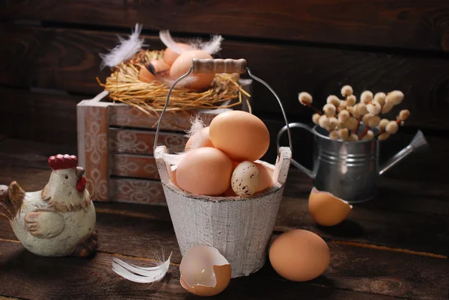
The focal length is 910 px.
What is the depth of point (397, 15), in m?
1.081
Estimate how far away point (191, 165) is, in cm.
84.2
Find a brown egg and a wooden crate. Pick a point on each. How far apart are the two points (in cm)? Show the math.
Brown egg: pixel (299, 255), depth ≈ 85.7 cm
Wooden crate: pixel (129, 147), depth ≈ 102.3 cm
Offset across the image ≈ 20.6 cm
Depth offset = 102.3 - 85.7 = 16.6 cm
Straight-line distance = √(offset across the image² + depth offset²) = √(20.6² + 16.6²) = 26.5 cm
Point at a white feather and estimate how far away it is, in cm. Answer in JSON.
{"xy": [142, 271], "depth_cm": 87.8}
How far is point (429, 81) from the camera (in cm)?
110.3
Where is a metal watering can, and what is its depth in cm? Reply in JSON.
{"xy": [349, 163], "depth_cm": 103.1}
